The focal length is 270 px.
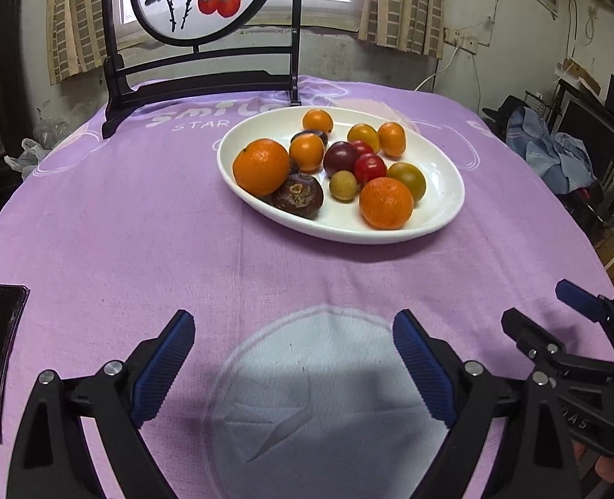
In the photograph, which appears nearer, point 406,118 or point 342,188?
point 342,188

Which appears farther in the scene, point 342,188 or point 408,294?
point 342,188

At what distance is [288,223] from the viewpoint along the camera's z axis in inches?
7.13

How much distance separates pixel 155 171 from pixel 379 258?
25.4cm

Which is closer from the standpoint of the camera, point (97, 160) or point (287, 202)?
point (287, 202)

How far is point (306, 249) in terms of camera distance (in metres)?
0.203

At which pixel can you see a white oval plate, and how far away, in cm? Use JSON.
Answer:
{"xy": [440, 221], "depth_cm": 18.7}

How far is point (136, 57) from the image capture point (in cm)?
70.8

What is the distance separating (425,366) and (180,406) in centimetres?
12.9

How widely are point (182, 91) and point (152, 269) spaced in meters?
0.375

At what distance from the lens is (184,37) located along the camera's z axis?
309 mm

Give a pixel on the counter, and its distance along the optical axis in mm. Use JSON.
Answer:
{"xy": [167, 237], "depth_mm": 199}

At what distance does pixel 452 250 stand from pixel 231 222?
196mm

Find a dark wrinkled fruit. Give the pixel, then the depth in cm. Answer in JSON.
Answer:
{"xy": [298, 195], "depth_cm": 20.2}

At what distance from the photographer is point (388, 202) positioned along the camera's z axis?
0.194 m

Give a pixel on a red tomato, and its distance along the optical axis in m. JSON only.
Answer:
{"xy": [369, 168], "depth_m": 0.215}

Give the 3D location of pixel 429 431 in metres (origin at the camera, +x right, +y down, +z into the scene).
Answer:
(0.074, 0.108, 0.119)

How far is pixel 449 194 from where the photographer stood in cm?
23.7

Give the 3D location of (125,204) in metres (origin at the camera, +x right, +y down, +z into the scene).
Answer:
(-0.184, -0.045, 0.222)

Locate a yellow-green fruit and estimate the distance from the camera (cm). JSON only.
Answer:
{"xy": [408, 180], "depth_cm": 22.1}

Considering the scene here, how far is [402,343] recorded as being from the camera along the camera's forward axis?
0.341ft

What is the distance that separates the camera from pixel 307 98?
439 mm
